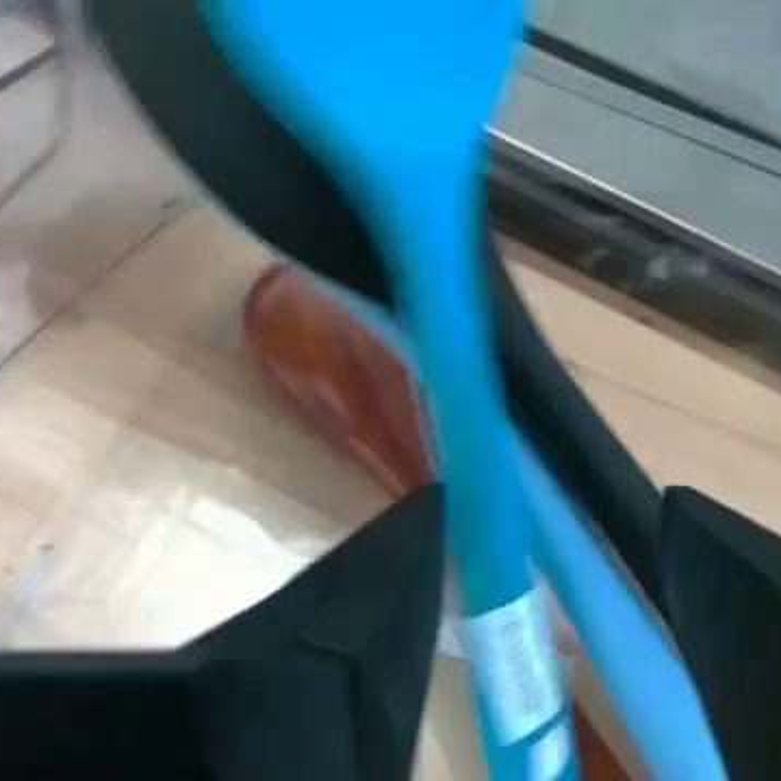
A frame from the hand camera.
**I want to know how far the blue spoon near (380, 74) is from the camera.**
9 centimetres

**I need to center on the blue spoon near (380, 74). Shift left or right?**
Left

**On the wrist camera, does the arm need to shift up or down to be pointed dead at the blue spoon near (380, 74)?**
Up

